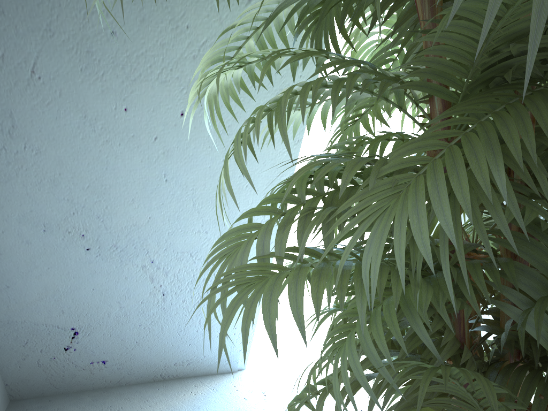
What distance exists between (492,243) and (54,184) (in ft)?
4.15

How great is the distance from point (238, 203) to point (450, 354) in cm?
119

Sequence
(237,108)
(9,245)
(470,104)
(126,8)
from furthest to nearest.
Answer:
(9,245) → (237,108) → (126,8) → (470,104)

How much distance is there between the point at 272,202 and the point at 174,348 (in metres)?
1.86

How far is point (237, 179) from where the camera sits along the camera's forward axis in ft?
5.41

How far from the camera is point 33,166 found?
1425 millimetres

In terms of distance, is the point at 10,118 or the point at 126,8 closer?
the point at 126,8

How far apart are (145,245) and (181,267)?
19 centimetres

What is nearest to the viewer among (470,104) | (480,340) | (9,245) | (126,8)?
(470,104)

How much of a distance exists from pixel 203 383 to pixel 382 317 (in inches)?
74.9

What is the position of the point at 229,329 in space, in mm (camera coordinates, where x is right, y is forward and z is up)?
(-208, 2241, -588)

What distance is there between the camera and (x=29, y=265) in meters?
1.68

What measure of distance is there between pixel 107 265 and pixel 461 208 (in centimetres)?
142

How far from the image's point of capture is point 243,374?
246 cm

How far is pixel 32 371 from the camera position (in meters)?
2.09

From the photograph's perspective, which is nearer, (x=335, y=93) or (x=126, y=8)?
(x=335, y=93)

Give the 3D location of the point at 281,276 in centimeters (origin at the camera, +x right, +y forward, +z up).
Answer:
(1, 46, -7)

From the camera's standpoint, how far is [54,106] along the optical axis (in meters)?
1.32

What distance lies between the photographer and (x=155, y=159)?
151 centimetres

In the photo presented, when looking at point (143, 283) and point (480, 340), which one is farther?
point (143, 283)

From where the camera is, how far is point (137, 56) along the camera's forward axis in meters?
1.28

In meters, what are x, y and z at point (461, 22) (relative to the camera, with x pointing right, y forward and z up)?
(0.17, 0.44, 0.17)

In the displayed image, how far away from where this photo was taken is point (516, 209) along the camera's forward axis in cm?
45
